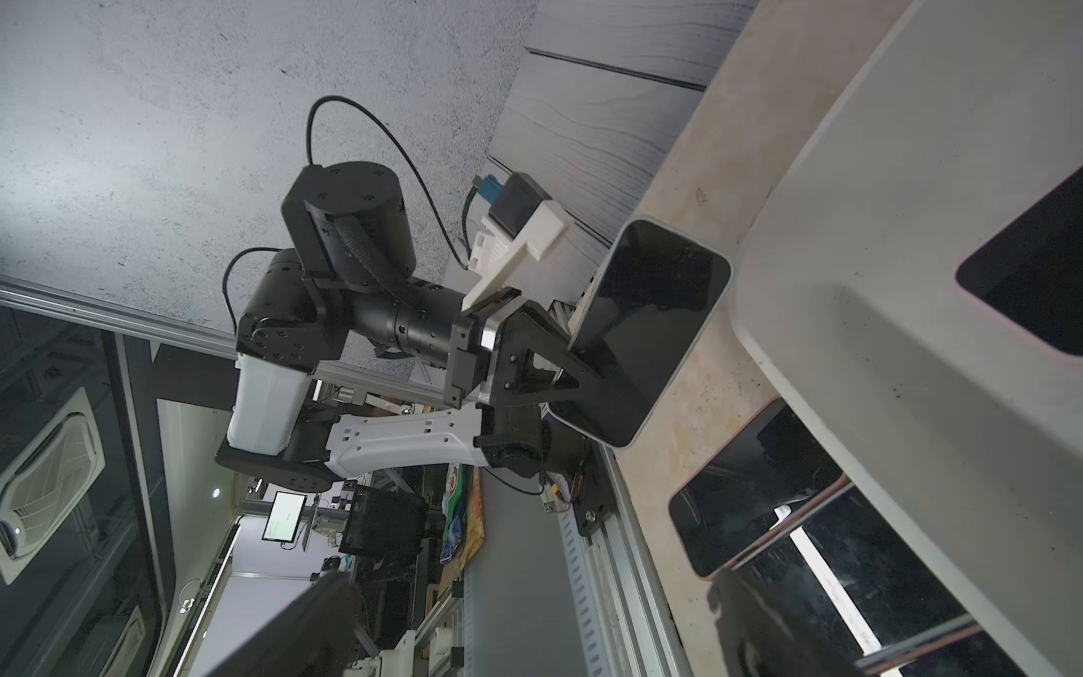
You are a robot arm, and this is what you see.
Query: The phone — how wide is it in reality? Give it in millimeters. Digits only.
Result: 71
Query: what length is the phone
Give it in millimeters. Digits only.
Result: 144
